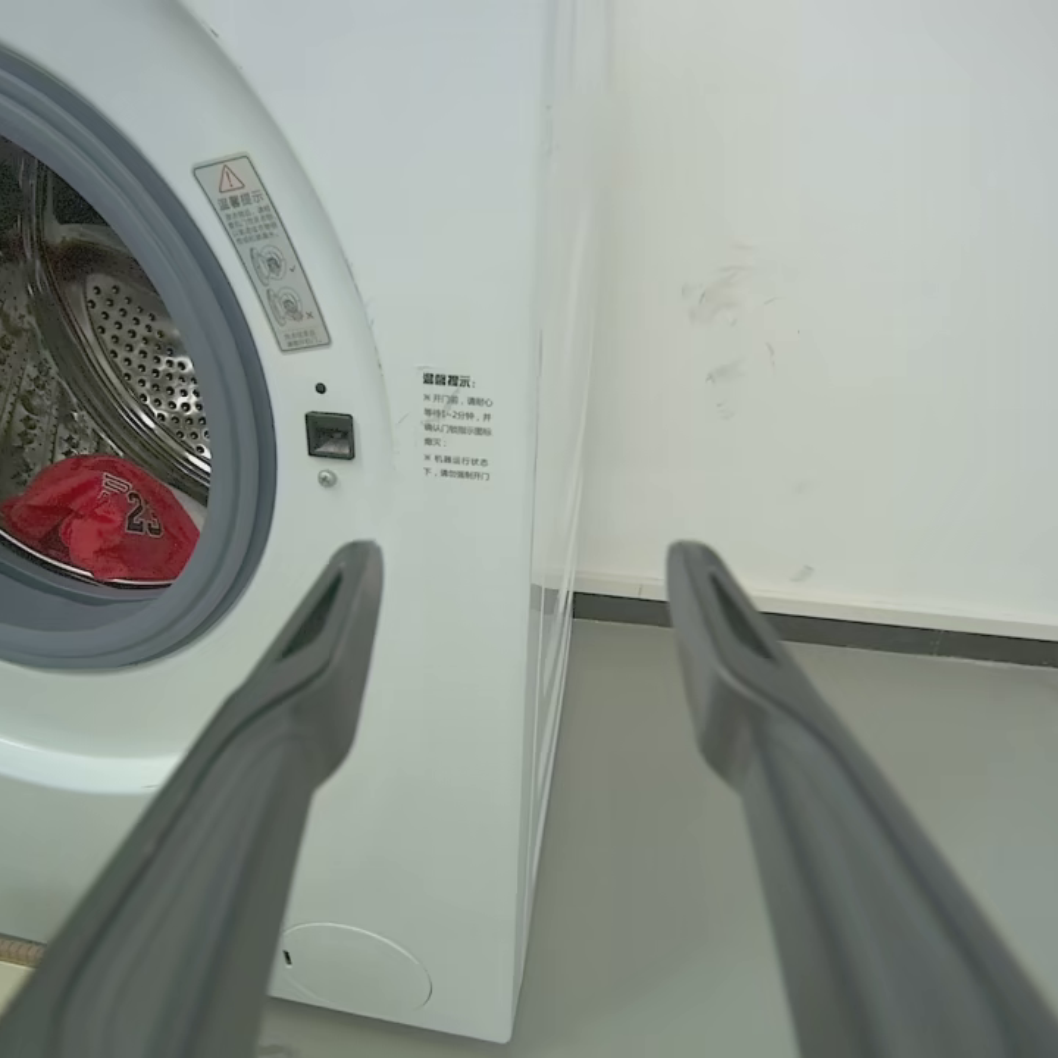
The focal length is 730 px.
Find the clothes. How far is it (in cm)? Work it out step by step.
Pixel: (97, 515)
Edges: (76, 569), (132, 463)
Size in pixels = sqrt((132 - 76)**2 + (569 - 463)**2) = 120 px
Real size ~ 9.1 cm
Distance = focal length * real size / size in pixels = 730 * 9.1 / 120 = 55.4 cm
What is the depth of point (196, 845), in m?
0.06
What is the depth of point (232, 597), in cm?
39.5
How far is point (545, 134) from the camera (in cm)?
25.6
